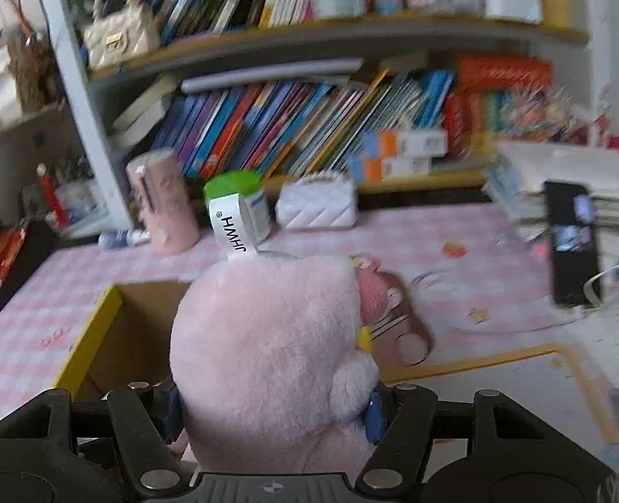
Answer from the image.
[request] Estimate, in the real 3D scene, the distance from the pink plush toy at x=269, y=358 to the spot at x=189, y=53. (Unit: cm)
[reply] 64
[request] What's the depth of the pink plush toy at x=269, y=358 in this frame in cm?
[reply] 9
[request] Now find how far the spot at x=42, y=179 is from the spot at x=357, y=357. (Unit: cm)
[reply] 75
